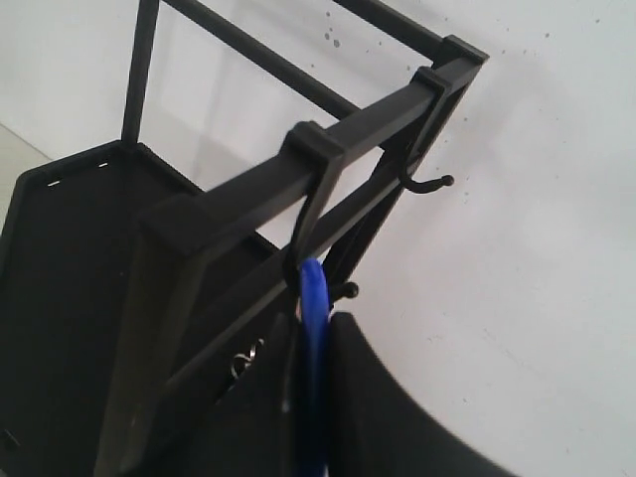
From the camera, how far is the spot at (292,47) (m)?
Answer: 0.393
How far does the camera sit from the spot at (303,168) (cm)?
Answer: 12.3
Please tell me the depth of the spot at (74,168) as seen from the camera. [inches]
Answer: 15.0
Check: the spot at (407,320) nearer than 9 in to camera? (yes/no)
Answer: No.
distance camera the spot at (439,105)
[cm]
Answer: 20.3
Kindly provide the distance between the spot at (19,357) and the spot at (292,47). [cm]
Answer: 28.5
